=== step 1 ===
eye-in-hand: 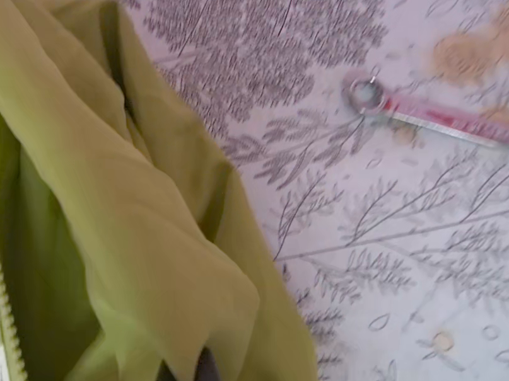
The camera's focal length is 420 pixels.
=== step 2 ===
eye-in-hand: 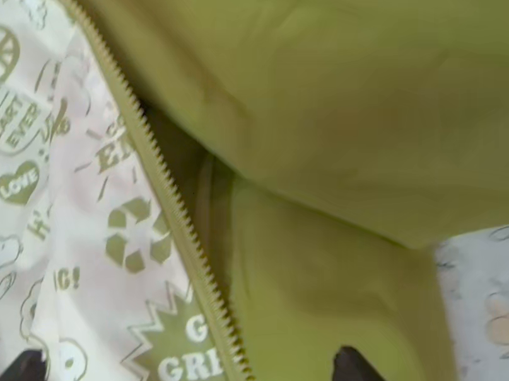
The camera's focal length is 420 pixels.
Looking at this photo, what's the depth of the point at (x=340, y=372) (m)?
roughly 0.098 m

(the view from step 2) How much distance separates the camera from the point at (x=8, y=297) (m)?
roughly 0.232 m

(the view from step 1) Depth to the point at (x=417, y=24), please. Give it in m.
roughly 0.252 m

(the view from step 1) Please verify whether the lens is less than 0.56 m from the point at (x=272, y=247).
yes

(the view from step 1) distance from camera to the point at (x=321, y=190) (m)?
roughly 0.243 m

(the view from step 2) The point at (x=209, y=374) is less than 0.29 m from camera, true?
yes

